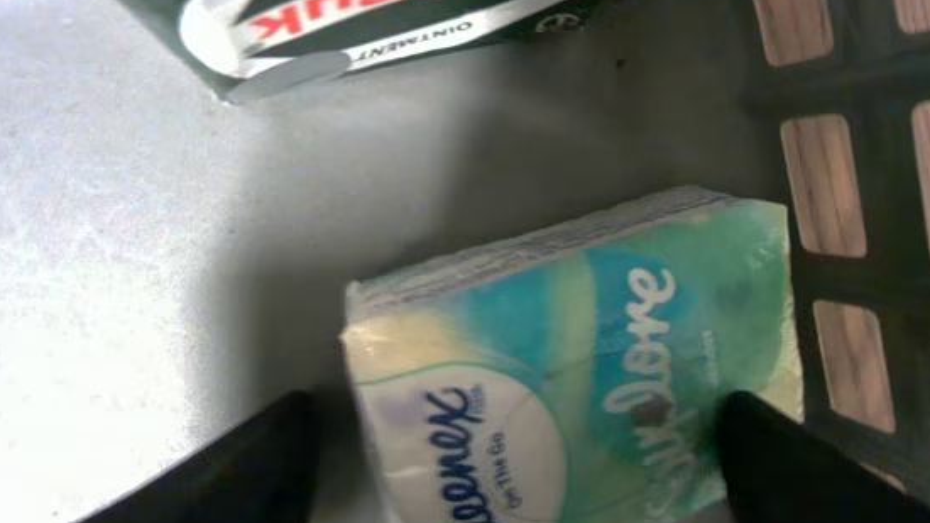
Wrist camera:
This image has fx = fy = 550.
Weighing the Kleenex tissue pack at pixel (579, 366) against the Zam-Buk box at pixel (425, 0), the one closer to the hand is the Kleenex tissue pack.
